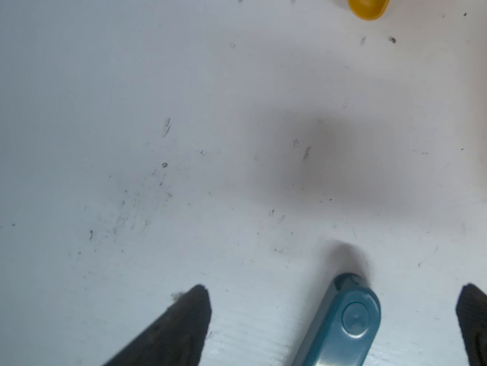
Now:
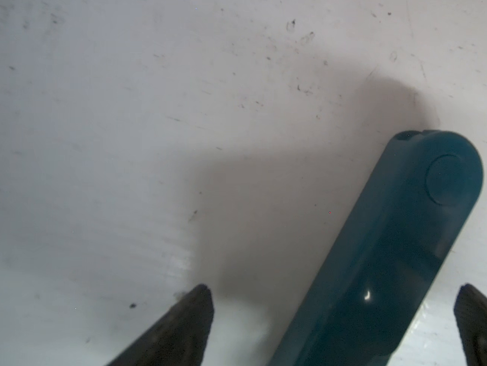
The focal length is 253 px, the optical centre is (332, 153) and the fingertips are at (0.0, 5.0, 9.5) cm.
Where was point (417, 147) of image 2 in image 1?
[337, 297]
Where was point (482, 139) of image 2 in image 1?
[398, 275]
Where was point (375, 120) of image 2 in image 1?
[324, 266]
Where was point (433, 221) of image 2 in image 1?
[349, 346]
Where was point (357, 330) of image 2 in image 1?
out of view
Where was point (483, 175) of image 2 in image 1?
[380, 314]
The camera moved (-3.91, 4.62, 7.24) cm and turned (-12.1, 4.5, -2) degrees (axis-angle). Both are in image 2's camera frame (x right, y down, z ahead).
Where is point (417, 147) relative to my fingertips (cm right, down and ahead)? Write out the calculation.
Same point in image 1: (337, 297)
Lens distortion: small
Corrected for the turn = (337, 297) rotated by (12.1, -4.5, 2) degrees = (314, 233)
Disparity in x = 314 - 417 = -103 px
Pixels from centre = 314 - 332 = -18 px
Depth = (focal length * move right - pixels from centre * move ahead) / disparity = (253 * (-3.91) - (-18) * 7.24) / (-103) = (-989.23 - (-130.32)) / (-103) = -858.91 / (-103) = 8.3 cm
Right of the camera = (x - centre x) * depth / focal length = (417 - 332) * 8.3 / 253 = 2.8 cm
Down from the camera = (y - centre y) * depth / focal length = (147 - 153) * 8.3 / 253 = -0.2 cm
Offset = (right, down, depth) - fingertips = (2.8, -0.2, 8.3) - (0.0, 5.0, 9.5) = (2.8, -5.2, -1.2) cm
Between the fingers? no
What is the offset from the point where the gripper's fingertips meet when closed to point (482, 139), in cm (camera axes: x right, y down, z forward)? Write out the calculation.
Same point in image 1: (398, 275)
Lens distortion: small
Corrected for the turn = (398, 275) rotated by (12.1, -4.5, 2) degrees = (370, 215)
Disparity in x = 370 - 482 = -112 px
Pixels from centre = 370 - 332 = 38 px
Depth = (focal length * move right - pixels from centre * move ahead) / disparity = (253 * (-3.91) - 38 * 7.24) / (-112) = (-989.23 - 275.12) / (-112) = -1264.35 / (-112) = 11.3 cm
Right of the camera = (x - centre x) * depth / focal length = (482 - 332) * 11.3 / 253 = 6.7 cm
Down from the camera = (y - centre y) * depth / focal length = (139 - 153) * 11.3 / 253 = -0.6 cm
Offset = (right, down, depth) - fingertips = (6.7, -0.6, 11.3) - (0.0, 5.0, 9.5) = (6.7, -5.6, 1.8) cm
Between the fingers? no
